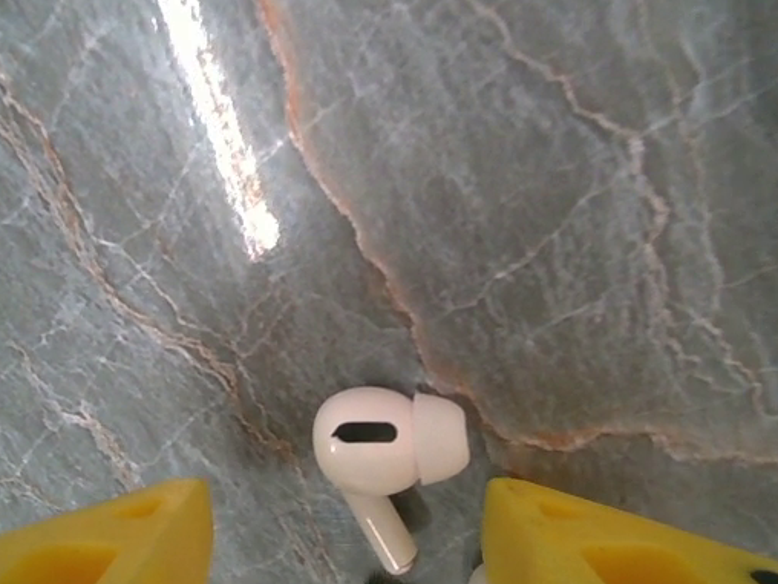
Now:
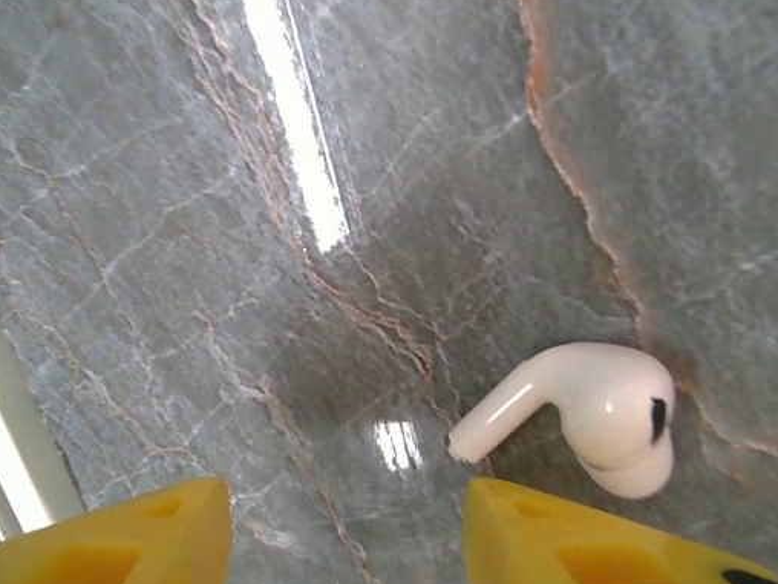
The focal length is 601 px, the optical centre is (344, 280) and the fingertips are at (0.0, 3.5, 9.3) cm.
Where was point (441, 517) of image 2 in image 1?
[265, 529]
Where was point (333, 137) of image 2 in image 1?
[116, 165]
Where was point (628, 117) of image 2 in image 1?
[379, 138]
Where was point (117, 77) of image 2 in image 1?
out of view
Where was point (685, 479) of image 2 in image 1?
[475, 478]
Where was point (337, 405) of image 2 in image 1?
[155, 426]
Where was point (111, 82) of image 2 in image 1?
out of view
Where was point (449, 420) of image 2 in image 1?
[259, 435]
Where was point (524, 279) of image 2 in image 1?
[307, 296]
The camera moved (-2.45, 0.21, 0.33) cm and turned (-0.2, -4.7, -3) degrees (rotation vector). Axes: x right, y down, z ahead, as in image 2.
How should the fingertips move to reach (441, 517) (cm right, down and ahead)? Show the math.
In image 1: (265, 529)
Lens distortion: small
With the camera's turn undone = (265, 529) rotated by (0.2, 4.7, 3) degrees = (302, 521)
Parallax in x = 302 − 441 = -139 px
Pixels from centre = 302 − 344 = -42 px
Depth = (focal length × move right − pixels from centre × move ahead) ÷ parallax = (601 × (-2.45) − (-42) × 0.33) ÷ (-139) = (-1472.45 − (-13.86)) ÷ (-139) = -1458.59 ÷ (-139) = 10.5 cm
Right of the camera = (x − centre x) × depth ÷ focal length = (441 − 344) × 10.5 ÷ 601 = 1.7 cm
Down from the camera = (y − centre y) × depth ÷ focal length = (517 − 280) × 10.5 ÷ 601 = 4.1 cm
From the fingertips = (right, down, depth) − fingertips = (1.7, 4.1, 10.5) − (0.0, 3.5, 9.3) = (1.7, 0.6, 1.2) cm
Between the fingers? maybe
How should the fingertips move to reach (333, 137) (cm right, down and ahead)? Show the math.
In image 1: (116, 165)
Lens distortion: small
With the camera's turn undone = (116, 165) rotated by (0.2, 4.7, 3) degrees = (177, 156)
Parallax in x = 177 − 333 = -156 px
Pixels from centre = 177 − 344 = -167 px
Depth = (focal length × move right − pixels from centre × move ahead) ÷ parallax = (601 × (-2.45) − (-167) × 0.33) ÷ (-156) = (-1472.45 − (-55.11)) ÷ (-156) = -1417.34 ÷ (-156) = 9.1 cm
Right of the camera = (x − centre x) × depth ÷ focal length = (333 − 344) × 9.1 ÷ 601 = -0.2 cm
Down from the camera = (y − centre y) × depth ÷ focal length = (137 − 280) × 9.1 ÷ 601 = -2.2 cm
From the fingertips = (right, down, depth) − fingertips = (-0.2, -2.2, 9.1) − (0.0, 3.5, 9.3) = (-0.2, -5.7, -0.2) cm
Between the fingers? no
